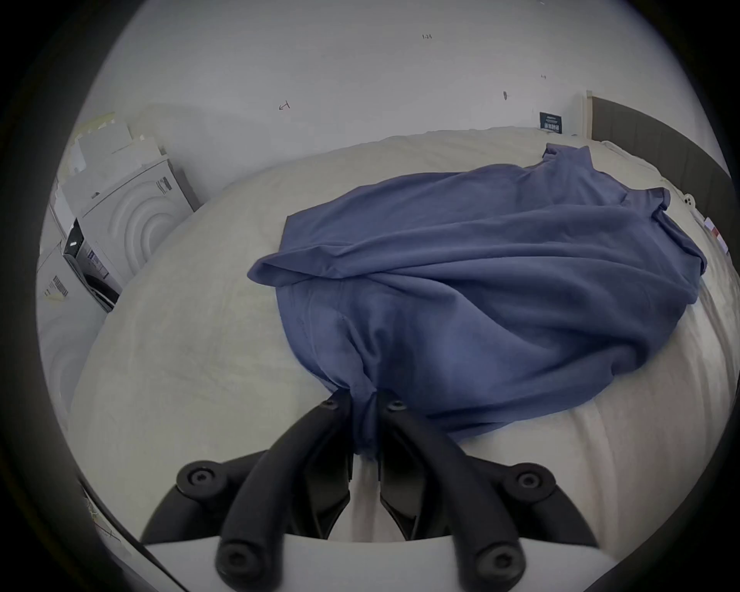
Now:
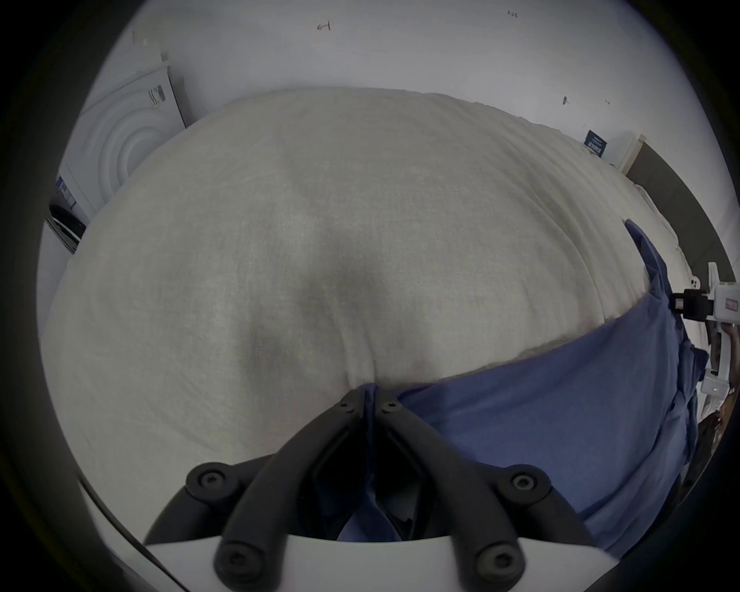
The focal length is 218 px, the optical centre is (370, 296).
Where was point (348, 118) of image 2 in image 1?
[308, 179]
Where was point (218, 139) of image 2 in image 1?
[217, 216]
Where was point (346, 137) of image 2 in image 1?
[302, 193]
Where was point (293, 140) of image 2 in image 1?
[267, 205]
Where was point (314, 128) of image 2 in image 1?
[282, 193]
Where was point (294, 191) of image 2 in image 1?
[262, 236]
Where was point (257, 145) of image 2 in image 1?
[243, 214]
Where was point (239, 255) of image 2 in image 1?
[227, 279]
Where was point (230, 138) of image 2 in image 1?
[226, 213]
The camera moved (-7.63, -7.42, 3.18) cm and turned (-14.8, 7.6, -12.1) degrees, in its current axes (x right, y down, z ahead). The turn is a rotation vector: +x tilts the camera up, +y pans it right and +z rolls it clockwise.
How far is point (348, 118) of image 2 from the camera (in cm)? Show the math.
In image 1: (308, 179)
Lens distortion: too large to triangulate
Depth ≈ 26.9 cm
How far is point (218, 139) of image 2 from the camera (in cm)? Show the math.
In image 1: (217, 216)
Lens distortion: too large to triangulate
Depth ≈ 26.2 cm
